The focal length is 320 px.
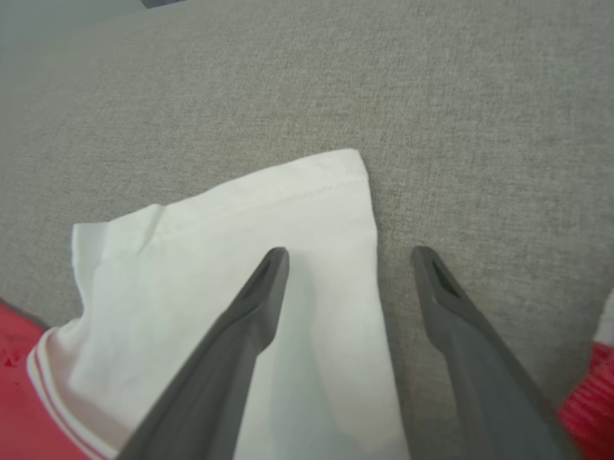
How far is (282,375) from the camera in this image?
10.9cm

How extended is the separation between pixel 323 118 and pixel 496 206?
0.245 ft

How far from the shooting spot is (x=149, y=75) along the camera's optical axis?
18.3cm

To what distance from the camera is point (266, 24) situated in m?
0.16

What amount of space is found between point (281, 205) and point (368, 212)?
3.5 cm

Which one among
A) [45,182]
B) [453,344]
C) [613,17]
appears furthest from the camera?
[45,182]

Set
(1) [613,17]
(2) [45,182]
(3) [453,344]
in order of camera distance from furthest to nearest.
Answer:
1. (2) [45,182]
2. (1) [613,17]
3. (3) [453,344]

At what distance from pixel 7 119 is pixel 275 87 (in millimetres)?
227

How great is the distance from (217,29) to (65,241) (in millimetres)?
133

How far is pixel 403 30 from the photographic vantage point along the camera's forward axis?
0.12m

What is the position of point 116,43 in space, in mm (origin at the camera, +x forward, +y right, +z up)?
(214, -124, 122)

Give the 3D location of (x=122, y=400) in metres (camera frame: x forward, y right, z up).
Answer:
(0.124, -0.069, -0.064)

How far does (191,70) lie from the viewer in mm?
169

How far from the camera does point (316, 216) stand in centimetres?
11.9

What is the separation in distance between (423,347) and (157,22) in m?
0.24

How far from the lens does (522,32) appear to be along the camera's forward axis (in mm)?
103

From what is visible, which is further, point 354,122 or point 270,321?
point 354,122

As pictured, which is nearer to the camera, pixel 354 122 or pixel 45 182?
pixel 354 122

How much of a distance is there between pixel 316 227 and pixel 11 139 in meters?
0.24

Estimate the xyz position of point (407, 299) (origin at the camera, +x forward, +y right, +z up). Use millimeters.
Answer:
(98, 32, -22)

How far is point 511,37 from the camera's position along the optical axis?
0.344 feet

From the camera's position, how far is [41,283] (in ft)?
0.53

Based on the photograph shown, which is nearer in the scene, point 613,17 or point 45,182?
point 613,17
